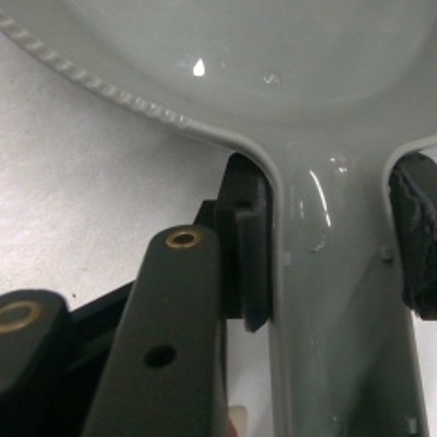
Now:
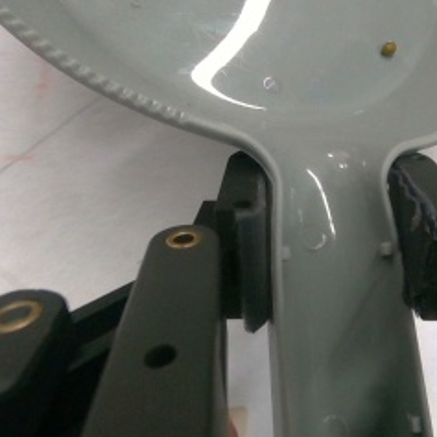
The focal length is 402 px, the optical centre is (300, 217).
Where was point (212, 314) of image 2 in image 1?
on the gripper
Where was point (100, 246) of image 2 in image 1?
[11, 281]
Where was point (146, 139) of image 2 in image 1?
[55, 108]
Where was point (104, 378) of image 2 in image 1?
on the gripper
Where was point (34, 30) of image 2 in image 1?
moved
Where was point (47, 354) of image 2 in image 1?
on the gripper
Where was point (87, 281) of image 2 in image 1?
hidden
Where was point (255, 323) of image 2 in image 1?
on the gripper
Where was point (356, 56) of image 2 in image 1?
out of view
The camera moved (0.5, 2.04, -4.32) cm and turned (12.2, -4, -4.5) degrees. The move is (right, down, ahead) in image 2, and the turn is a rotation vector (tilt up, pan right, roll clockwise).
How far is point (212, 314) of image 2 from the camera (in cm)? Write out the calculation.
In image 1: it moves with the camera, so can't triangulate
Depth ≈ 5.9 cm
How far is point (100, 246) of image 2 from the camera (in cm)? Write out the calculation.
In image 1: (11, 281)
Lens distortion: small
Without the rotation = (11, 281) rotated by (-12.2, 4, 4.5) degrees = (31, 345)
Disparity in y = 345 − 246 = 99 px
Pixels from centre = 345 − 217 = 128 px
Depth = (focal length × move down − pixels from centre × move ahead) ÷ disparity = (402 × 2.04 − 128 × (-4.32)) ÷ 99 = (820.08 − (-552.96)) ÷ 99 = 1373.04 ÷ 99 = 13.9 cm
